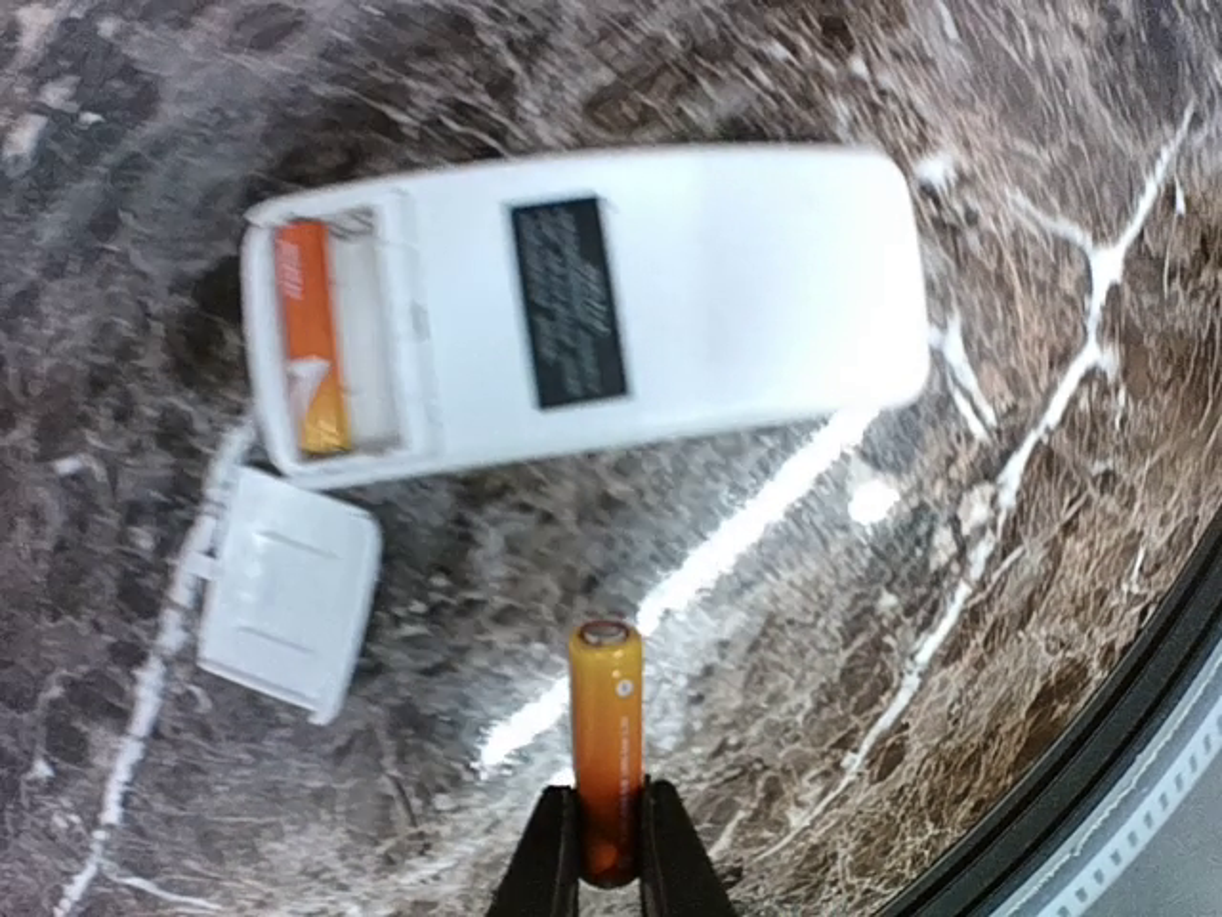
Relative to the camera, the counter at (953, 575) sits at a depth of 14.9 cm.
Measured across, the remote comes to 5.3 cm.
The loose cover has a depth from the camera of 12.7 cm.
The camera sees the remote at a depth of 11.3 cm.
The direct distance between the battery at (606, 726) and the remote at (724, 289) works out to 7.6 cm.
